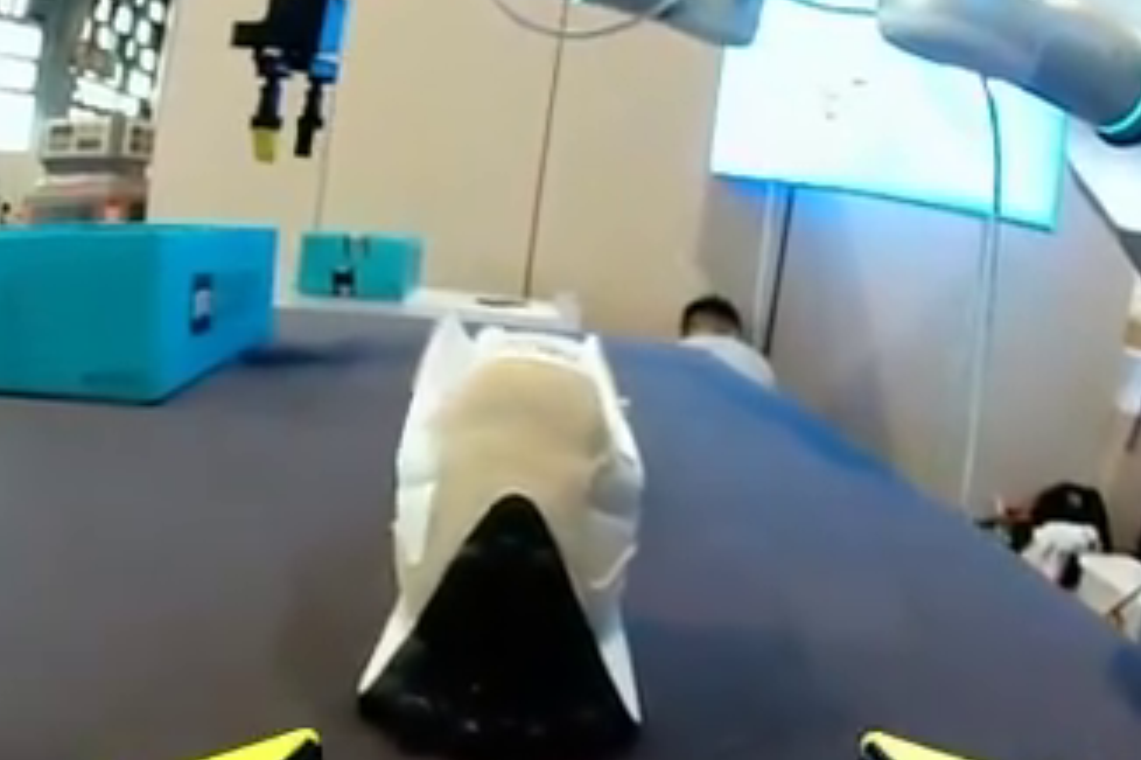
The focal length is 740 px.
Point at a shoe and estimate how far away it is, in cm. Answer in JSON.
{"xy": [502, 527], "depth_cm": 19.8}
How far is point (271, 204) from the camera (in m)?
2.417
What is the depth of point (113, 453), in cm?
41.5
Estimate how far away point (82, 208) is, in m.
3.431
